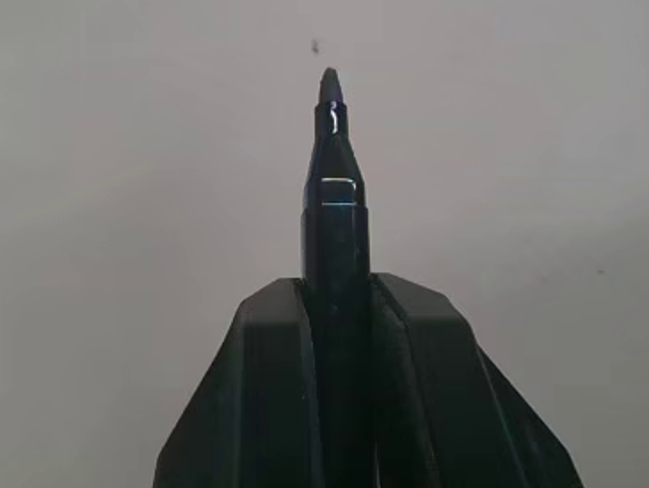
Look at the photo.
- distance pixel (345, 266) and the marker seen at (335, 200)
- Approximately 0.009 m
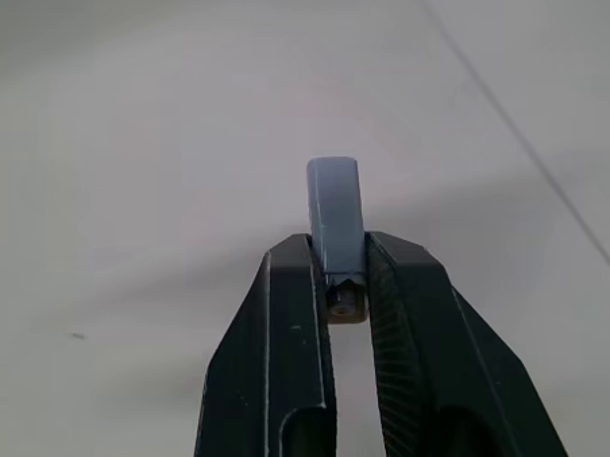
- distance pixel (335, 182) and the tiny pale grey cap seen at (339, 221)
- Approximately 0.008 m
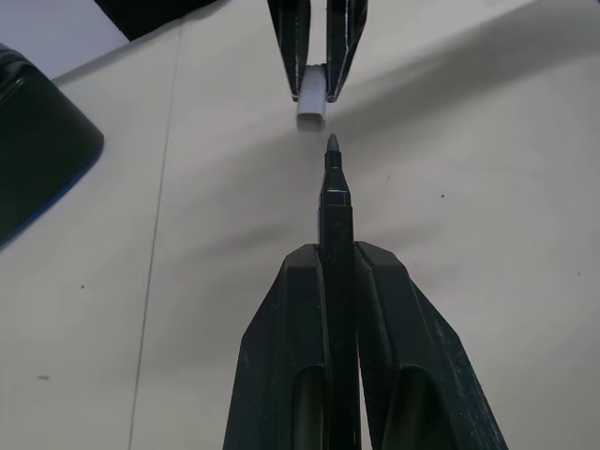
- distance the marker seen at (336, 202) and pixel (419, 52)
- Approximately 0.266 m
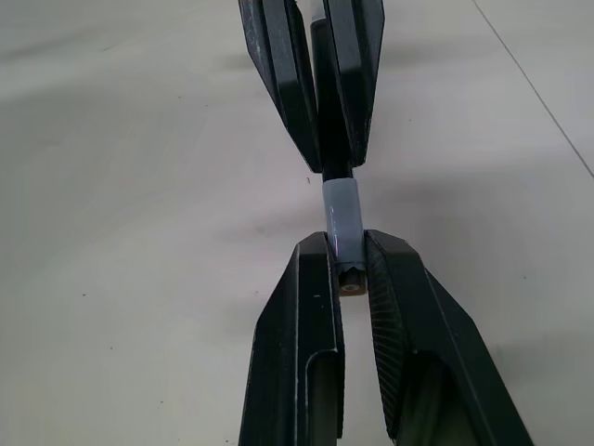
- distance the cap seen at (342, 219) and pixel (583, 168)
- Approximately 0.184 m
